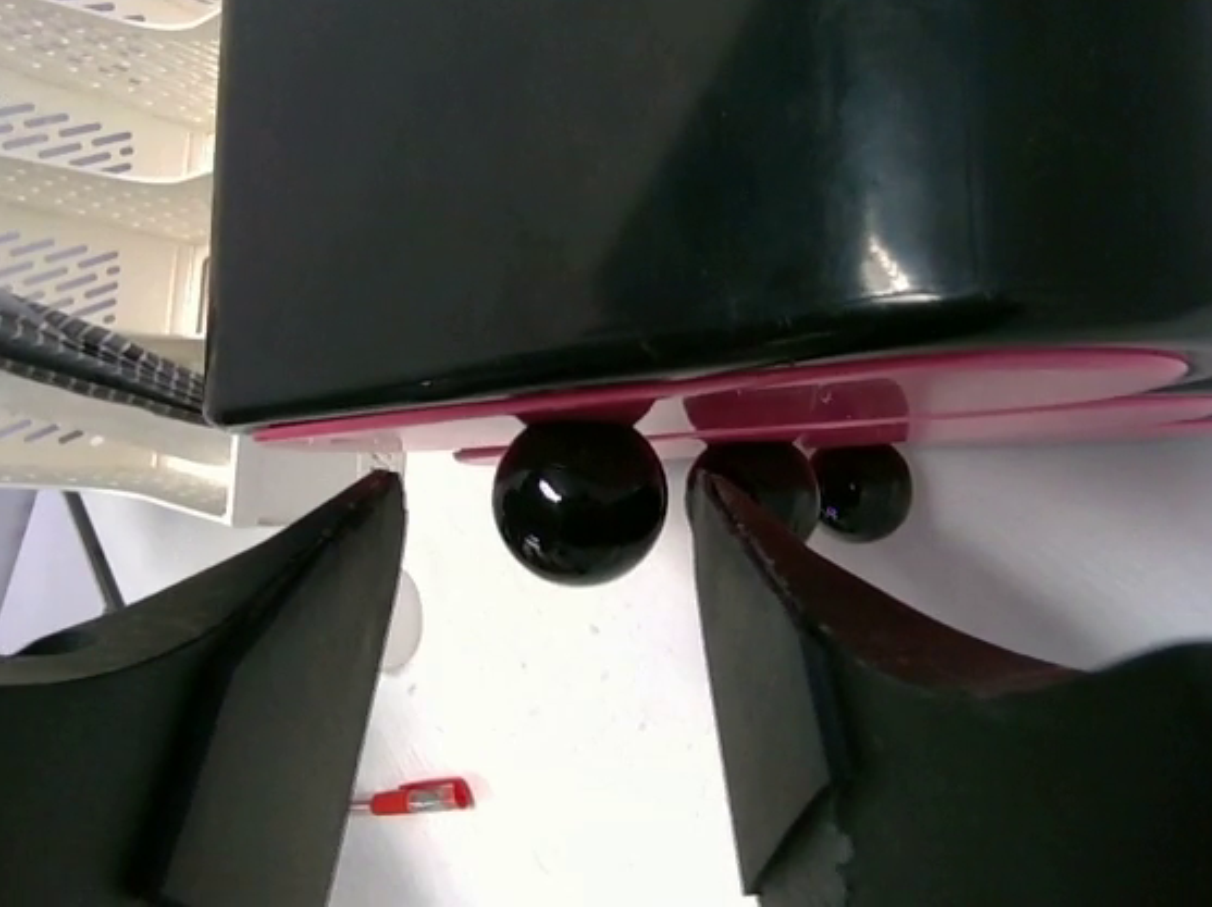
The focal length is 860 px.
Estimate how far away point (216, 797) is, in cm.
7.4
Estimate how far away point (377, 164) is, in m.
0.143
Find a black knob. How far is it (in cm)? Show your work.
Pixel: (579, 483)
Edges: (492, 503), (664, 503)
Apparent span = 664 - 492 = 172 px
True span ≈ 2.9 cm
Distance from the camera = focal length * true span / apparent span = 860 * 2.9 / 172 = 14.5 cm
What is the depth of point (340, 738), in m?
0.111
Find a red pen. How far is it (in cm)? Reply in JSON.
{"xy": [425, 797], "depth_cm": 38.9}
